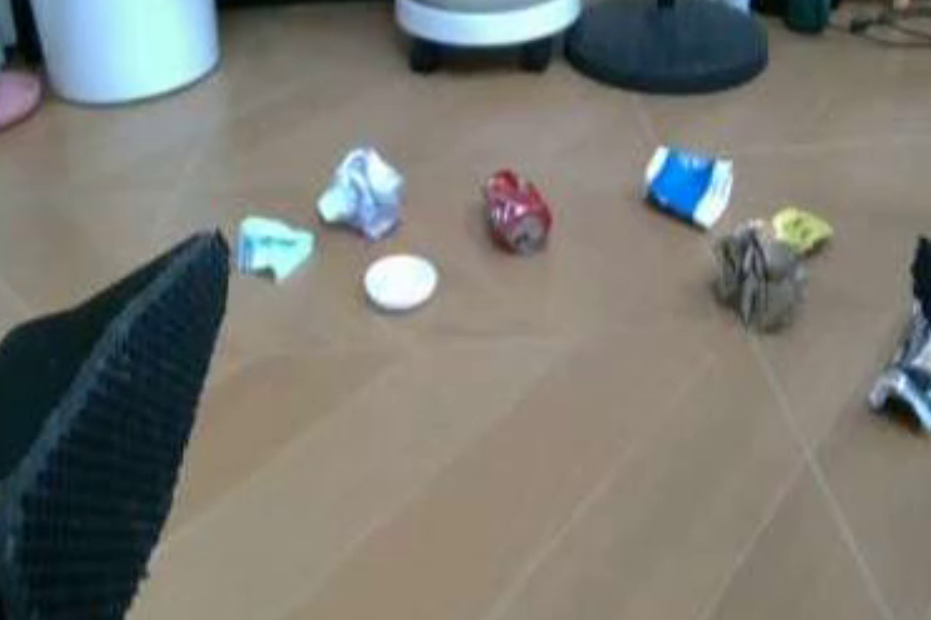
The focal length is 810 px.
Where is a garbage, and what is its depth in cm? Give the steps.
Location: (360, 199)
Edge pixels: (332, 179), (400, 205)
Size in the image = √((400 - 332)² + (205 - 179)²) = 73 px
Actual size ≈ 11.1 cm
Depth = focal length × actual size / size in the image = 810 × 11.1 / 73 = 123.2 cm
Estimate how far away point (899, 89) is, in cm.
150.7
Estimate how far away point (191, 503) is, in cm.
79.7
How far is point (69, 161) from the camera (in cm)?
139.3
